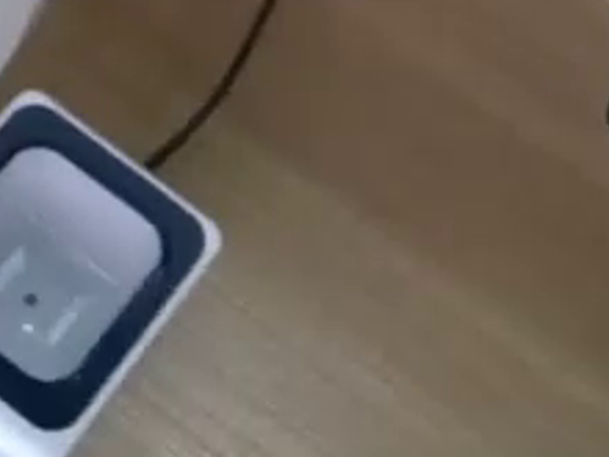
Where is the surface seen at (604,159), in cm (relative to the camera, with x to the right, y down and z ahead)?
(15.1, -3.7, 48.4)

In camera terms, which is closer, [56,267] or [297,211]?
[56,267]

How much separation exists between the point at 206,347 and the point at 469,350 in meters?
0.120

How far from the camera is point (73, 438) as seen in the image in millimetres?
294

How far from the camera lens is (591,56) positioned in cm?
50.7

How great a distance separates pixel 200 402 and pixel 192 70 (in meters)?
0.154

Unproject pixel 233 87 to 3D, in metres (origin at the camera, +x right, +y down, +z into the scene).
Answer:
(-0.034, -0.067, 0.426)

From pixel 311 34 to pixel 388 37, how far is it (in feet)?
0.138

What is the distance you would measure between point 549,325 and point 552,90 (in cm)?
12.8

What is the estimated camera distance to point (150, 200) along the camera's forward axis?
12.63 inches

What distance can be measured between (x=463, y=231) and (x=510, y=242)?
24 millimetres

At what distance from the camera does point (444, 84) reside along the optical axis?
0.467 meters

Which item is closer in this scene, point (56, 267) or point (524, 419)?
point (56, 267)

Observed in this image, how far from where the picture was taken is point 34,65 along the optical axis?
1.301 feet

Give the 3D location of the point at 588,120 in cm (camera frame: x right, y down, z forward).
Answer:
(14.5, -5.7, 49.0)

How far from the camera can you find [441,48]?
0.475 m

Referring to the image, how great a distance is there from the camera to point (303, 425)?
0.383 m

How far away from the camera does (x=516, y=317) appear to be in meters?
0.435

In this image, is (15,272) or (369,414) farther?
(369,414)

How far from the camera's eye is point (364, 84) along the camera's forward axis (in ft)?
1.479

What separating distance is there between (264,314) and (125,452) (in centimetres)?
8.2
